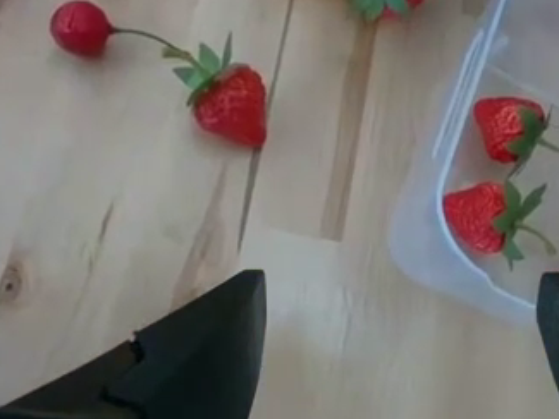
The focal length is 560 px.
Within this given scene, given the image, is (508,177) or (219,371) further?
(508,177)

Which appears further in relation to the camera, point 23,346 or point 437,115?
point 437,115

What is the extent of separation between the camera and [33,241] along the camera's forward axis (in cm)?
23.6

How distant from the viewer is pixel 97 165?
0.246m

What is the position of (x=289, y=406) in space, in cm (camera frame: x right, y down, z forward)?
(0.5, 8.2, 23.4)

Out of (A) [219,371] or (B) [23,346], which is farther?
(B) [23,346]

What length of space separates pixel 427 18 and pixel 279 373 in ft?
0.632

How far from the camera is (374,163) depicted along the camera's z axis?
26.3 cm

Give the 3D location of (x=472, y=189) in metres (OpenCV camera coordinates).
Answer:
(0.088, -0.009, 0.245)

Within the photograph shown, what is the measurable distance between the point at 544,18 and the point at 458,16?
0.177ft

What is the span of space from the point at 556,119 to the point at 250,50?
16.5 centimetres

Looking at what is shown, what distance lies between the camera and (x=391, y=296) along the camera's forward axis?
0.250m

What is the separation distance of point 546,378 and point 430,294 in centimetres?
7.0

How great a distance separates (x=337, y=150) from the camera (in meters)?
0.262

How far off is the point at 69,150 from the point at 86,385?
0.644ft

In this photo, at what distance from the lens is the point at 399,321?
0.248 meters

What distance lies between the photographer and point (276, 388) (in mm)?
235

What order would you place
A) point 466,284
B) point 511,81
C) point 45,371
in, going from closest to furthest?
point 45,371 → point 466,284 → point 511,81

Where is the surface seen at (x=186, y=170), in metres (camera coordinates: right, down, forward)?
(-0.039, -0.017, 0.250)

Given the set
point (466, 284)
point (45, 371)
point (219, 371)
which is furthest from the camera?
point (466, 284)

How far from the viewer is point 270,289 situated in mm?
244

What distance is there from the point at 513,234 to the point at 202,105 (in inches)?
5.80

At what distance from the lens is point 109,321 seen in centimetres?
23.3
